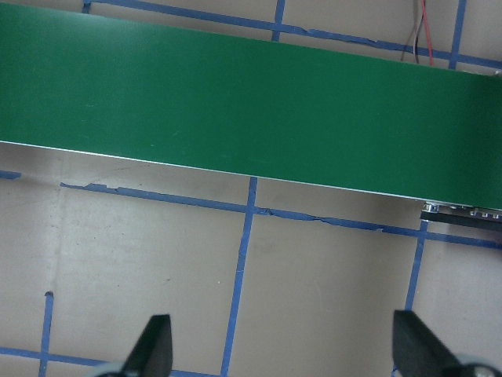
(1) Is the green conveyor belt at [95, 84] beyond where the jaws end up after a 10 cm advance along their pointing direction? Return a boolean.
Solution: True
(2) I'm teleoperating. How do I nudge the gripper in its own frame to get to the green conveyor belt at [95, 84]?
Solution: Left by 18.6 cm, up by 14.5 cm, forward by 25.8 cm.
